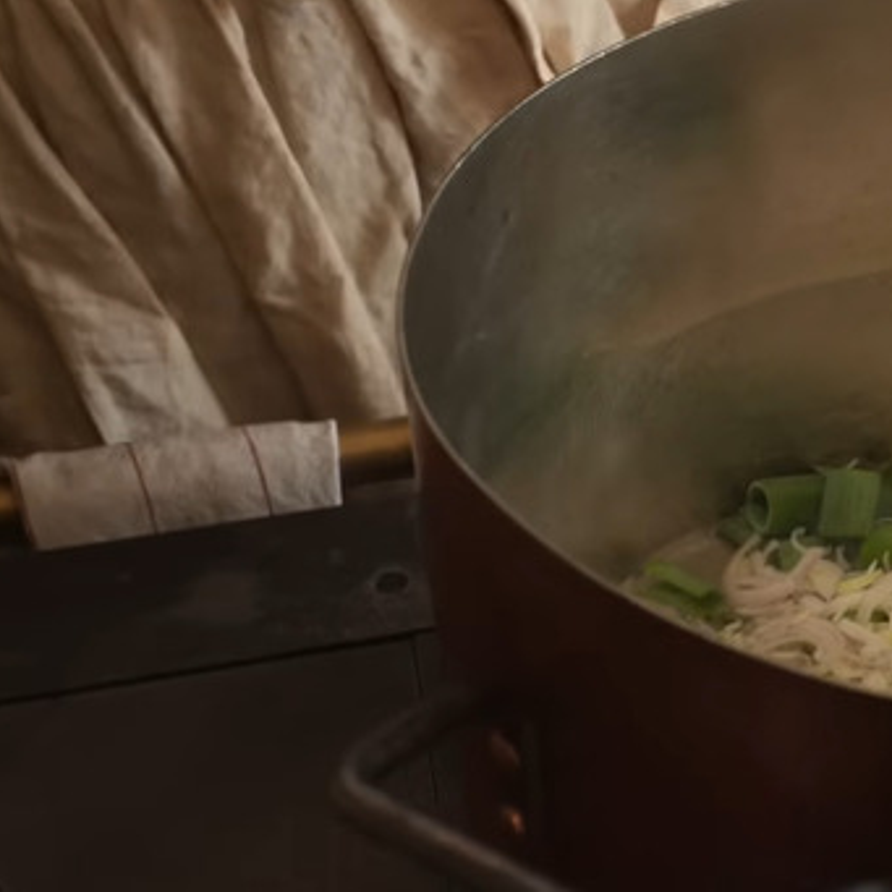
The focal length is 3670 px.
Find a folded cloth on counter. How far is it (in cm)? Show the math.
Pixel: (176, 482)
Opposite edges: (22, 503), (338, 461)
Span in pixels = sqrt((338 - 22)^2 + (503 - 461)^2) = 319 px
Real span ≈ 10.5 cm
Depth = focal length * real span / span in pixels = 3670 * 10.5 / 319 = 120.8 cm
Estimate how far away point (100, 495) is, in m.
1.201
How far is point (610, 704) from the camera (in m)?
0.945
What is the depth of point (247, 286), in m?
1.489
